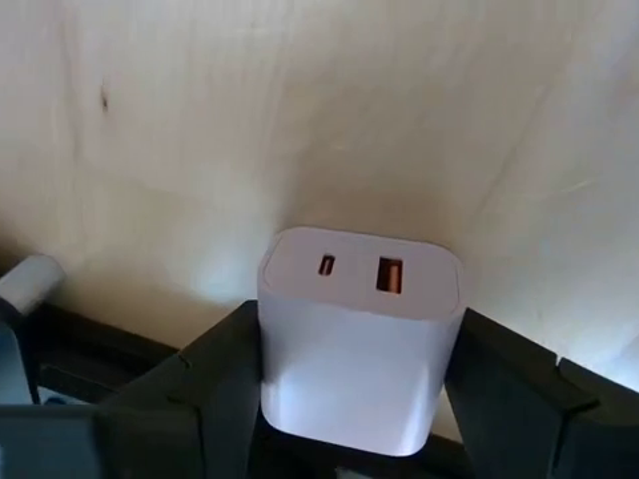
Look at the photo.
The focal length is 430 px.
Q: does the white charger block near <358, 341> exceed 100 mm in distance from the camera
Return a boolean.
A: False
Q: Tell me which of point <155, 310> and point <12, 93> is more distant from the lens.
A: point <155, 310>
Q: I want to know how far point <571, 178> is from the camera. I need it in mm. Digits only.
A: 88
